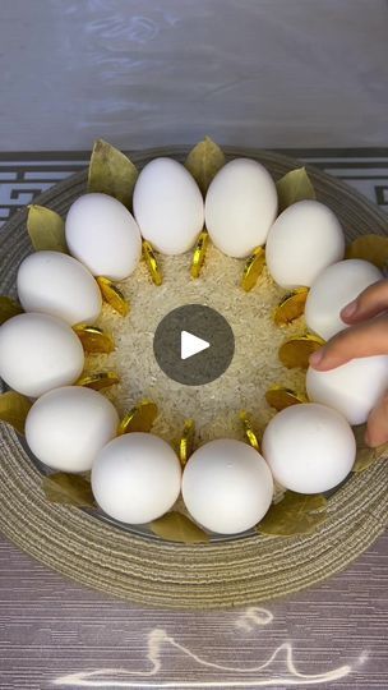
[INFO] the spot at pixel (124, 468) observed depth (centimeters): 57.5
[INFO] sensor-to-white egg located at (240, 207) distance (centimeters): 65.0
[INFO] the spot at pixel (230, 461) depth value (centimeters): 57.7
